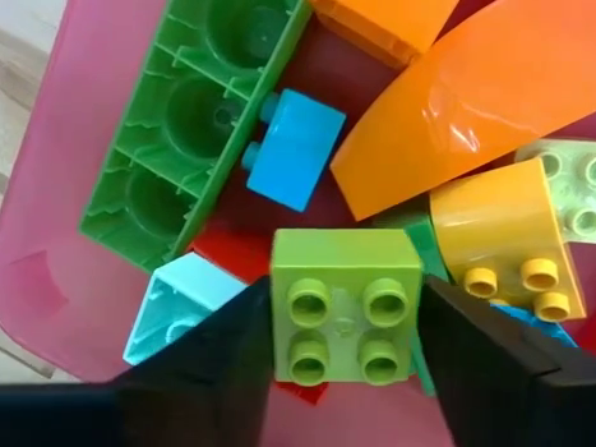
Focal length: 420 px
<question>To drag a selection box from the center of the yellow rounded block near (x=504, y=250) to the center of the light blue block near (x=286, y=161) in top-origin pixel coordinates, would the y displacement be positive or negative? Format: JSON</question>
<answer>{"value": "negative"}</answer>
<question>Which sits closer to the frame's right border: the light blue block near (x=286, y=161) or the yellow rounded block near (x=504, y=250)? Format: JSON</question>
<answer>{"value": "the yellow rounded block"}</answer>
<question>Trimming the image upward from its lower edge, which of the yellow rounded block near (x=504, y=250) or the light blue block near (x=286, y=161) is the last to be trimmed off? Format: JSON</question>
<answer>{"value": "the light blue block"}</answer>
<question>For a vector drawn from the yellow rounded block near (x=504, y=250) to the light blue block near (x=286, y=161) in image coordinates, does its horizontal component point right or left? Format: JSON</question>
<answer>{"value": "left"}</answer>
